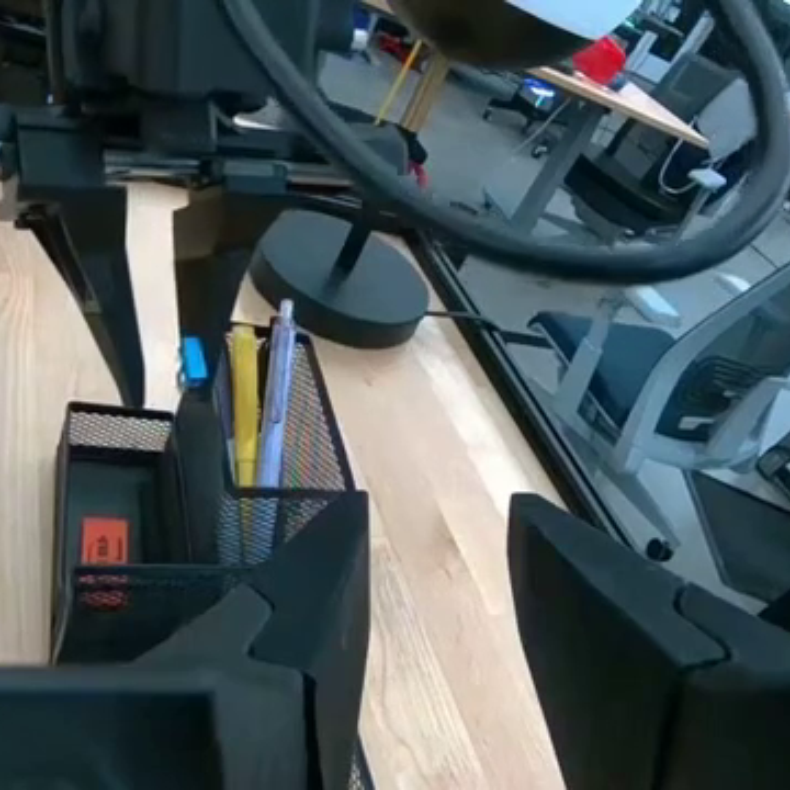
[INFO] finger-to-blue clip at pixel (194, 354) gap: 16.2 centimeters
